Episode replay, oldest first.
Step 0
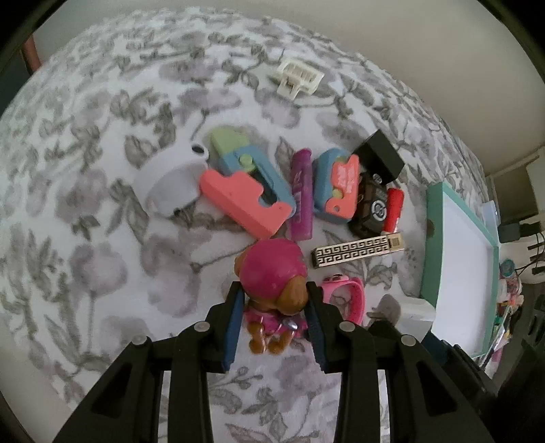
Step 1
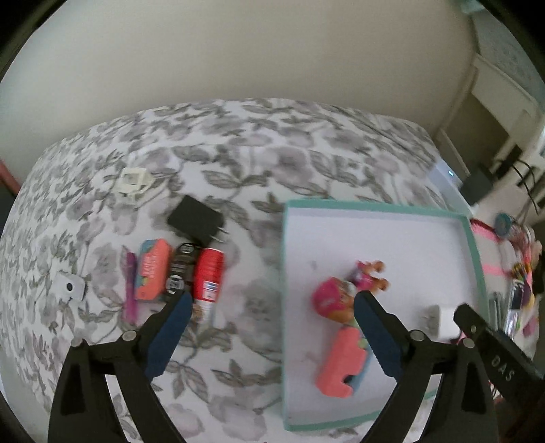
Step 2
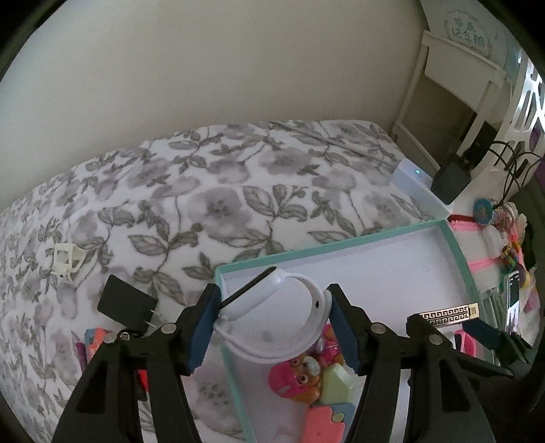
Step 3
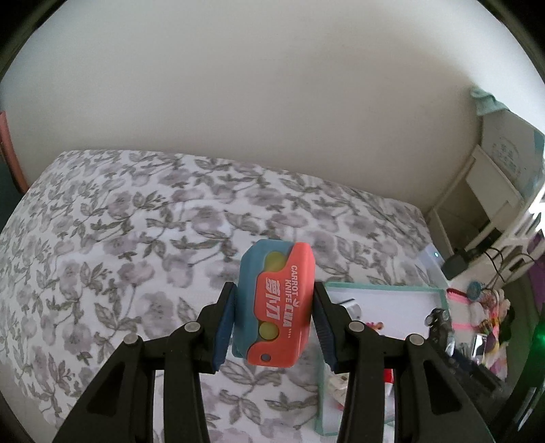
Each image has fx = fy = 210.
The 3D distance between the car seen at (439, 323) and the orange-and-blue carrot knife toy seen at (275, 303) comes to eighteen centimetres.
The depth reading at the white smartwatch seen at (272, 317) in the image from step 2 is eighteen centimetres.
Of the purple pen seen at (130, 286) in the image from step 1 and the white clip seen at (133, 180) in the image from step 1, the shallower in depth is the purple pen.
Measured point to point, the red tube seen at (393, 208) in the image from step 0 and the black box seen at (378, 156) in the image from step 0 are five centimetres apart.
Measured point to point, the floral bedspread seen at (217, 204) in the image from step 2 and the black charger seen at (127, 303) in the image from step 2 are fifteen centimetres apart.
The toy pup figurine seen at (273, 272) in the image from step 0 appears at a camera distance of ten centimetres.
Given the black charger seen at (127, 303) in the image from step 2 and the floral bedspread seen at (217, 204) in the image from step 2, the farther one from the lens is the floral bedspread.
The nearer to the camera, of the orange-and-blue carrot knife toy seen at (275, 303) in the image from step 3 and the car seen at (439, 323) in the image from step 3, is the orange-and-blue carrot knife toy.
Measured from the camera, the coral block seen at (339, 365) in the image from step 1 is fifteen centimetres away.
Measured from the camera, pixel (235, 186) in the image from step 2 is twenty-four centimetres away.
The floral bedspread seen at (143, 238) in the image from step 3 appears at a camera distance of thirty-two centimetres.
